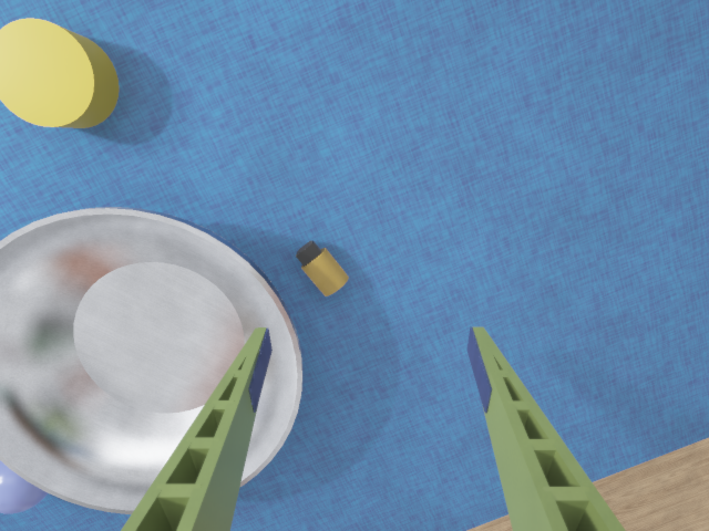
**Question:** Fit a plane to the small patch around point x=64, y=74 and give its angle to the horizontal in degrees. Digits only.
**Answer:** 0

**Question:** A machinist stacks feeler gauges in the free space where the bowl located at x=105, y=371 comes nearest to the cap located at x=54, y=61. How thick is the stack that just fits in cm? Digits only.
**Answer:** 4.5

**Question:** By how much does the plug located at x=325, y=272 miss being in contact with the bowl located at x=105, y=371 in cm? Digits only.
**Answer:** 2.4

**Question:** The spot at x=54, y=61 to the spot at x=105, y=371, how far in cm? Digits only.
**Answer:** 19.1

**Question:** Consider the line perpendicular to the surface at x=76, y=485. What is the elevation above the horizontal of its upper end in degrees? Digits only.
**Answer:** 10

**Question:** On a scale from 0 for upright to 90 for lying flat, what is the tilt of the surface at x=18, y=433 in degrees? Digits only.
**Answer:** 21

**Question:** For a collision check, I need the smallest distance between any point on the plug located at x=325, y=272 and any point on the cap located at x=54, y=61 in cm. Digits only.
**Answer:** 13.4

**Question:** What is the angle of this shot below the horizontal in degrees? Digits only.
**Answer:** 73

